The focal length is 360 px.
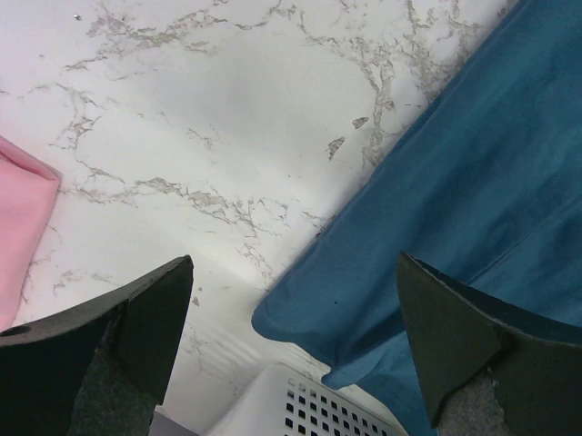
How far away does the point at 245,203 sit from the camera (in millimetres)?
245

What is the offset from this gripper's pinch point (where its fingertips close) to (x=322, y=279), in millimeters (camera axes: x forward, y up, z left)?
(95, -22, -20)

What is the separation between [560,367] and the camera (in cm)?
5.6

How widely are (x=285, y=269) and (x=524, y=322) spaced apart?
195mm

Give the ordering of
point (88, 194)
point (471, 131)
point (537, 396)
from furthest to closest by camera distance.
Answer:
point (88, 194)
point (471, 131)
point (537, 396)

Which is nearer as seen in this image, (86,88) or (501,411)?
(501,411)

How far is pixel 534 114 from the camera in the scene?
0.592ft

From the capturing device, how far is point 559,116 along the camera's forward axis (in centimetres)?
17.9

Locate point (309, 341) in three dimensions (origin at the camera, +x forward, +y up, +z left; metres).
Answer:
(0.277, -0.095, -0.010)

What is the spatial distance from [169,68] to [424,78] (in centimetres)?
14.7

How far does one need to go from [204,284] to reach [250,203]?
86 millimetres

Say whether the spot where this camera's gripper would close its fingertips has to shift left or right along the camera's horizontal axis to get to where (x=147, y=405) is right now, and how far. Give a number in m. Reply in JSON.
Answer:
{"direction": "left", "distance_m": 0.043}

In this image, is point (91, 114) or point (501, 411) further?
point (91, 114)

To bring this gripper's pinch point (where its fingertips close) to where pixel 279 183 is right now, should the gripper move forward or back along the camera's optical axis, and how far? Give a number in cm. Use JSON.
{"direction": "forward", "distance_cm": 8.4}

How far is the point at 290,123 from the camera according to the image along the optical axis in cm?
21.5

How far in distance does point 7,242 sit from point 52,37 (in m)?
0.16

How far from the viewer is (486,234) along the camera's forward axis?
8.51 inches

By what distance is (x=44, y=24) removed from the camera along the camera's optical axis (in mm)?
214

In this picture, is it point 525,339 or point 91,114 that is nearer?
point 525,339

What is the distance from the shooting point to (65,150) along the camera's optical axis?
0.25 m

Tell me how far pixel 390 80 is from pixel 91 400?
0.19 meters

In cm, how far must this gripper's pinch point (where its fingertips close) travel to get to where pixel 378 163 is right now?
9.9

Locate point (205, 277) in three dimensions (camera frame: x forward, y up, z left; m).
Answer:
(0.281, -0.046, 0.072)

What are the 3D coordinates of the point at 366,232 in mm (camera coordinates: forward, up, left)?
(227, -8, -45)

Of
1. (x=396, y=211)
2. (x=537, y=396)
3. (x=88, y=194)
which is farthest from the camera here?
(x=88, y=194)

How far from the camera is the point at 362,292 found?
252mm

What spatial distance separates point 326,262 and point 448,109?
0.384 ft
